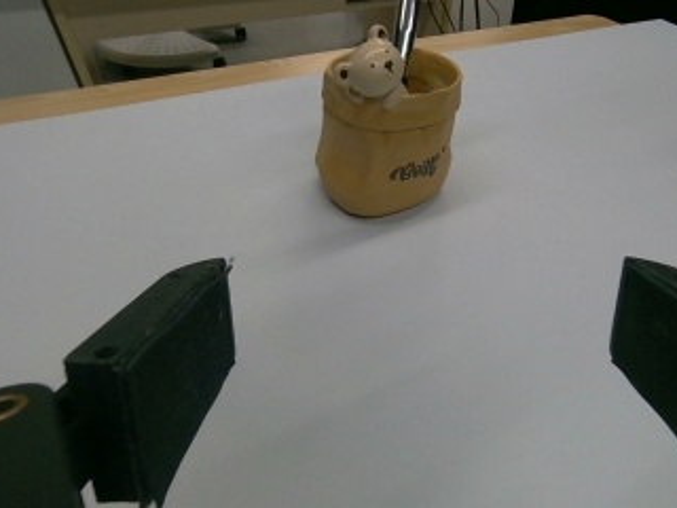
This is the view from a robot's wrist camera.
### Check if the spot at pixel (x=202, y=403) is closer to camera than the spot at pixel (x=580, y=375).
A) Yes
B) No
A

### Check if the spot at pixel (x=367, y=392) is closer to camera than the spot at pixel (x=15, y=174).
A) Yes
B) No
A

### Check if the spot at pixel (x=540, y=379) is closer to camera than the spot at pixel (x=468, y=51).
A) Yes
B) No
A

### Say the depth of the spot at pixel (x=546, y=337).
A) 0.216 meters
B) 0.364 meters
A

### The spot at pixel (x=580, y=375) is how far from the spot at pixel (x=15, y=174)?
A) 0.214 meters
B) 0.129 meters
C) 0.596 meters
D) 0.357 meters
D

